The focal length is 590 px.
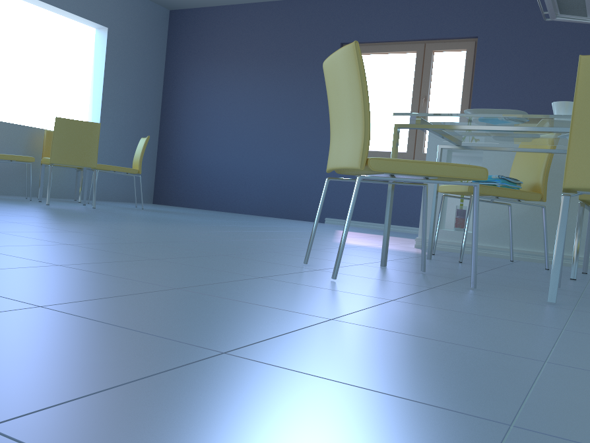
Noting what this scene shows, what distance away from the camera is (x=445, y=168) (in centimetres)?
175

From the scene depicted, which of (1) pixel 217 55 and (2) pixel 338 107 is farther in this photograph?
(1) pixel 217 55

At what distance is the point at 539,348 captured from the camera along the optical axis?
1042mm

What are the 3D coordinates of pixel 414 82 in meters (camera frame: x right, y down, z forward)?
(1.23, -1.42, 5.98)

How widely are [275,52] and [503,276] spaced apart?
199 inches

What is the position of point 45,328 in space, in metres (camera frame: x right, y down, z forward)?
(-0.37, 0.16, 0.87)

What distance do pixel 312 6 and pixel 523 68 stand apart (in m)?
2.43

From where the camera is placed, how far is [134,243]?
7.35ft

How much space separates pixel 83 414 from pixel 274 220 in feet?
17.9

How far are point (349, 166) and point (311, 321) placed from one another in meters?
0.76

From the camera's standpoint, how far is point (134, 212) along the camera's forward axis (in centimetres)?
472

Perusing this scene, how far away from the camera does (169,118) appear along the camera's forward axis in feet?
24.6

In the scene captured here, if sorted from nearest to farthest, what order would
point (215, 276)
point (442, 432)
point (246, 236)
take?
point (442, 432) < point (215, 276) < point (246, 236)

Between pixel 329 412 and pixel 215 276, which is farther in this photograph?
pixel 215 276

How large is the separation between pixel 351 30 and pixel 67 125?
319 centimetres

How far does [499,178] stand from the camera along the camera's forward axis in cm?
285

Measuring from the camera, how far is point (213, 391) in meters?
0.66

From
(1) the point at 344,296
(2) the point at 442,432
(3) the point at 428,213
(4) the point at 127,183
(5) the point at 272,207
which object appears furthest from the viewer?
(4) the point at 127,183

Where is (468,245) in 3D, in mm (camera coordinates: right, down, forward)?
(1038, 142, 3489)

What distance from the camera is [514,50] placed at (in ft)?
18.0

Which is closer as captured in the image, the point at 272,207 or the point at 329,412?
the point at 329,412

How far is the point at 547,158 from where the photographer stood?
9.29 ft

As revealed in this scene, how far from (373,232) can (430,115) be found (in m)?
3.15
